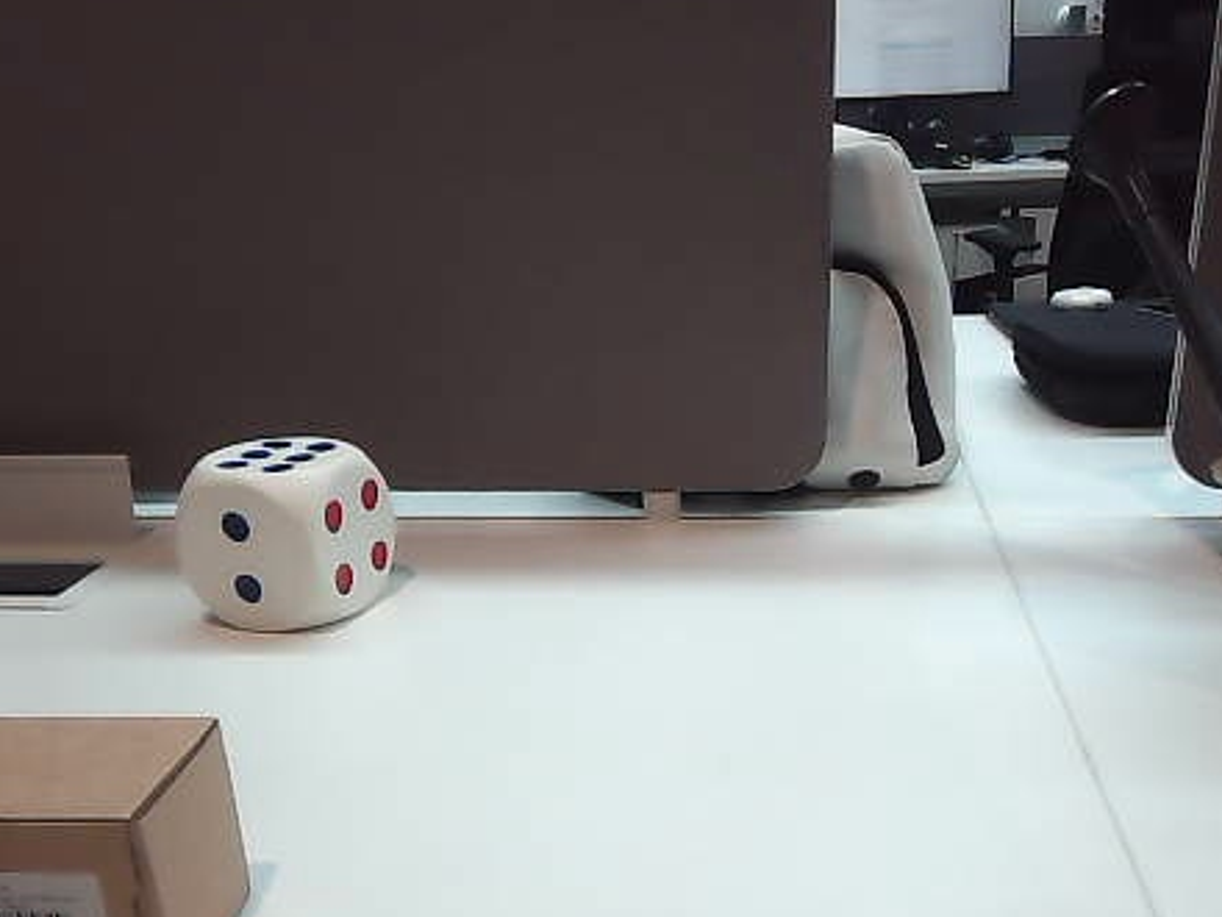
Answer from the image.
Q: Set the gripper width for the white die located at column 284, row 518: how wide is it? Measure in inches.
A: Around 4.2 inches
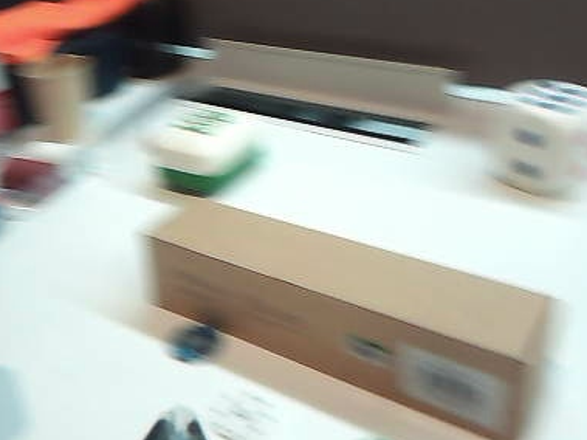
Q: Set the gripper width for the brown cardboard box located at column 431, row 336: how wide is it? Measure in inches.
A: Around 3.5 inches
